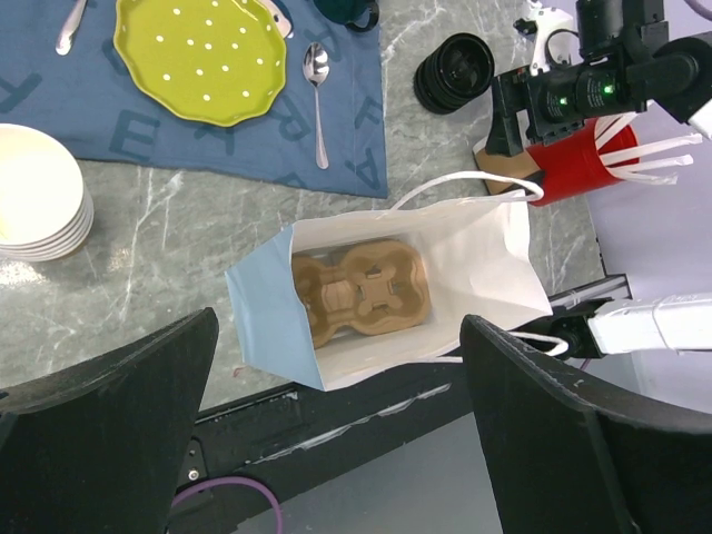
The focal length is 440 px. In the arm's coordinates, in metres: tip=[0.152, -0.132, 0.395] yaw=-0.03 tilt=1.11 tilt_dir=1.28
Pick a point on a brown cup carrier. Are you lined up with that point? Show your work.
Brown cup carrier: at (374, 294)
Going straight down, the gripper lands at: (193, 332)
Error right in the image ~ 0.198 m
Error up in the image ~ 0.049 m
Image right, in the arm's axes = (cos(yaw), sin(yaw)) = (cos(-0.03), sin(-0.03)) = (1.000, -0.030)
Image up, in the arm's axes = (-sin(yaw), cos(yaw)) = (0.030, 1.000)
Move = error right * image right + error up * image up = 0.198 * (1.000, -0.030) + 0.049 * (0.030, 1.000) = (0.199, 0.043) m
Goal = tip + move = (0.152, -0.132) + (0.199, 0.043) = (0.351, -0.089) m
Distance to move = sqrt(0.199**2 + 0.043**2) = 0.204 m
Lined up (within 0.02 m)? 0.204 >= 0.02, so no
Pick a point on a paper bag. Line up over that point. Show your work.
Paper bag: at (471, 241)
Going straight down, the gripper lands at: (193, 332)
Error right in the image ~ 0.227 m
Error up in the image ~ 0.090 m
Image right, in the arm's axes = (cos(yaw), sin(yaw)) = (cos(-0.03), sin(-0.03)) = (1.000, -0.030)
Image up, in the arm's axes = (-sin(yaw), cos(yaw)) = (0.030, 1.000)
Move = error right * image right + error up * image up = 0.227 * (1.000, -0.030) + 0.090 * (0.030, 1.000) = (0.230, 0.083) m
Goal = tip + move = (0.152, -0.132) + (0.230, 0.083) = (0.382, -0.049) m
Distance to move = sqrt(0.230**2 + 0.083**2) = 0.245 m
Lined up before the move (within 0.02 m)? 0.245 >= 0.02, so no
